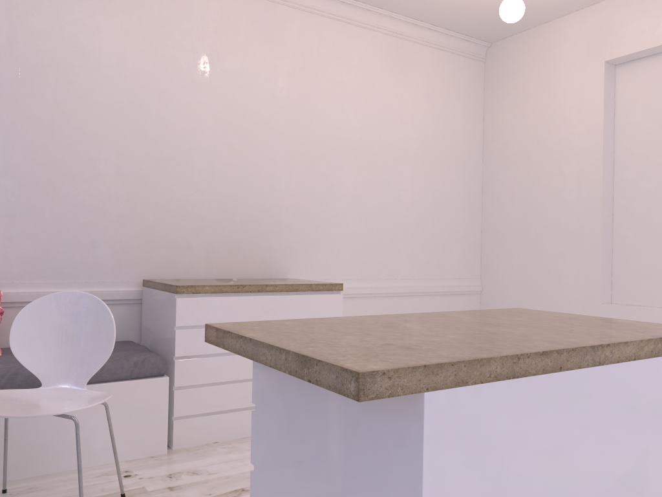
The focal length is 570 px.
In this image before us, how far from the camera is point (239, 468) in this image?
2.71 metres

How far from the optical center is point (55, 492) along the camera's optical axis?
2.40m

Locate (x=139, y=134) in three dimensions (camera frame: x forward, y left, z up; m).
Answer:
(3.53, 1.18, 0.70)

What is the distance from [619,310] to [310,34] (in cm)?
298

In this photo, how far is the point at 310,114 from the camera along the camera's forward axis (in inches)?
165

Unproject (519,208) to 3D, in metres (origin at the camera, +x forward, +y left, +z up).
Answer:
(4.83, -1.59, 0.33)

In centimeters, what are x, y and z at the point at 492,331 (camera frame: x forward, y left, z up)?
(139, -39, -20)

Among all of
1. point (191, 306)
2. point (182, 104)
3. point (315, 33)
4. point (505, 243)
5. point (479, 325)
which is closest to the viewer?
point (479, 325)

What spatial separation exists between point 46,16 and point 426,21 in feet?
9.27

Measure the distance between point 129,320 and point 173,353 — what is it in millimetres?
682

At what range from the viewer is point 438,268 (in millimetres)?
4889

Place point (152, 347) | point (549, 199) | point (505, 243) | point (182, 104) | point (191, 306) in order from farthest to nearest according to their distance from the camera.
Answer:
point (505, 243) → point (549, 199) → point (182, 104) → point (152, 347) → point (191, 306)

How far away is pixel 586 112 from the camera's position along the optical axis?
14.2 feet

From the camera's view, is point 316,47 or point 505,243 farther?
point 505,243

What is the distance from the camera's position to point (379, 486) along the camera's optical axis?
1030 mm

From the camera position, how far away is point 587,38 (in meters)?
4.33

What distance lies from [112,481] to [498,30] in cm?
437

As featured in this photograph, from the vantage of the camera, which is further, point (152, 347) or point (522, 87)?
point (522, 87)

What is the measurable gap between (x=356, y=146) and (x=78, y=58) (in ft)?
6.60

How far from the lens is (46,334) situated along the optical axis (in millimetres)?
2393

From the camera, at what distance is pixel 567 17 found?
4479 mm

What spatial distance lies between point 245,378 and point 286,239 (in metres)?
1.22

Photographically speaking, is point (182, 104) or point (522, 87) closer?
point (182, 104)
